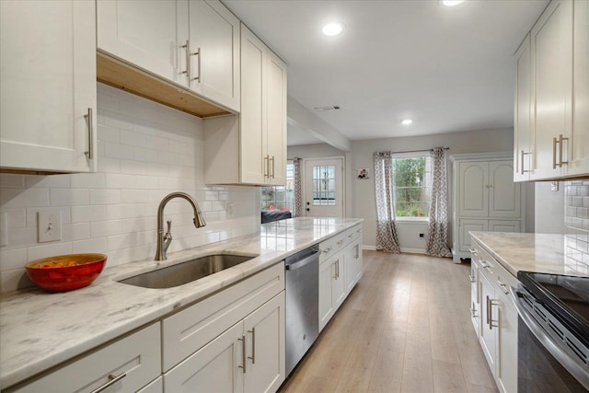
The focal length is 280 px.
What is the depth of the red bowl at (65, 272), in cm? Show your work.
Opposite edges: (25, 272), (106, 260)
Actual size ≈ 29.1 cm
Size in pixels = √((106 − 25)² + (272 − 260)²) = 82 px
Distance = focal length × actual size / size in pixels = 280 × 29.1 / 82 = 99.4 cm
